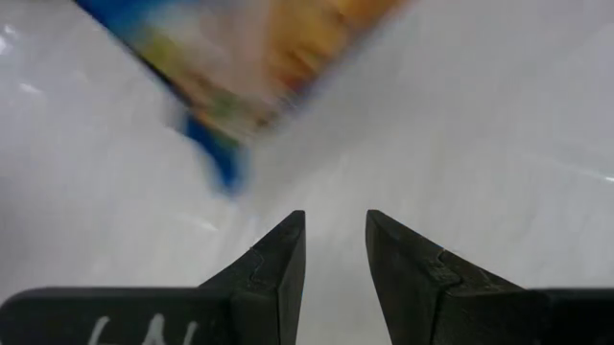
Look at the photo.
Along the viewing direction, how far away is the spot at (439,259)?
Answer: 69 mm
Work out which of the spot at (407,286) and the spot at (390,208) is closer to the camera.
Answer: the spot at (407,286)
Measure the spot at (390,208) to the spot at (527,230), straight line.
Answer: 77 mm
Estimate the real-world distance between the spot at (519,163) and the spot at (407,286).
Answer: 153 mm
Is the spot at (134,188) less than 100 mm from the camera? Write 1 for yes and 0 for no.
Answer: 0
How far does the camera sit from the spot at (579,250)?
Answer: 169 mm
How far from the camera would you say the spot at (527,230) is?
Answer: 171 mm
